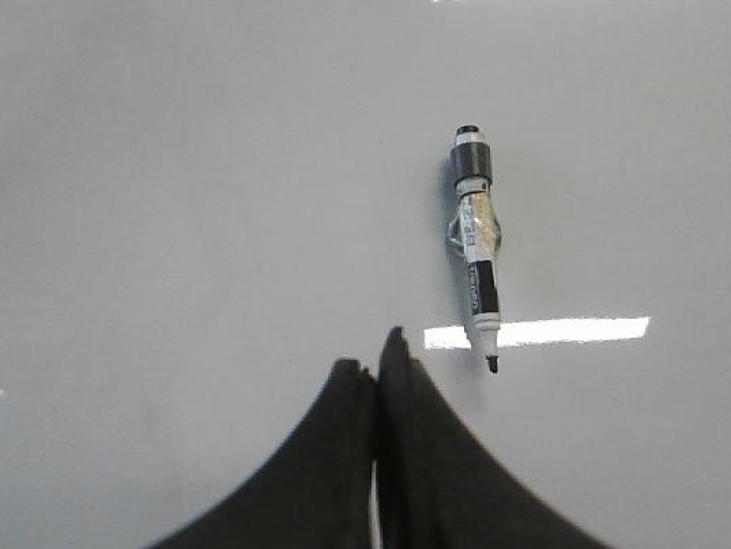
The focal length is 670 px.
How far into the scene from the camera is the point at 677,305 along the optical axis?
37.3 centimetres

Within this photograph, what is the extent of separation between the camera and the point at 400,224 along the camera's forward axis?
0.39 meters

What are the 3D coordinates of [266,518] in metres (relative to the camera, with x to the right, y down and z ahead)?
(-0.010, 0.025, 0.070)

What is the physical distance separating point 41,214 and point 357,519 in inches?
14.71

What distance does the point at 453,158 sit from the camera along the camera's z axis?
37.3 centimetres

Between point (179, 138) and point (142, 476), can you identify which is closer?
point (142, 476)

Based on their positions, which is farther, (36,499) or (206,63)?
(206,63)

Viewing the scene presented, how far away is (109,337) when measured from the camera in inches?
14.89

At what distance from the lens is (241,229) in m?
0.39

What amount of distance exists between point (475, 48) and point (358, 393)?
1.117ft

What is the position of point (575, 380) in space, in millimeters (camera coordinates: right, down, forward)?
(115, 58, 368)

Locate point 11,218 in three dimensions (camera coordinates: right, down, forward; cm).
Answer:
(-20.3, -3.2, 39.1)

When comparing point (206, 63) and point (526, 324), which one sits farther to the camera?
point (206, 63)

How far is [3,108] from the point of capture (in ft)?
1.32

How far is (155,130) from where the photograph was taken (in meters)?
0.40

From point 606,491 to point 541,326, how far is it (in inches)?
3.63

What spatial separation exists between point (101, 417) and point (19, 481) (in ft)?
0.17

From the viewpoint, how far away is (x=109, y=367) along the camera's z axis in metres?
0.38

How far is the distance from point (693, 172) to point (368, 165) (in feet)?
0.62

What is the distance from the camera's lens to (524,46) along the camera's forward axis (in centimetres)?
40.3

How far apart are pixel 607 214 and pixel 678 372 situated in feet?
0.31
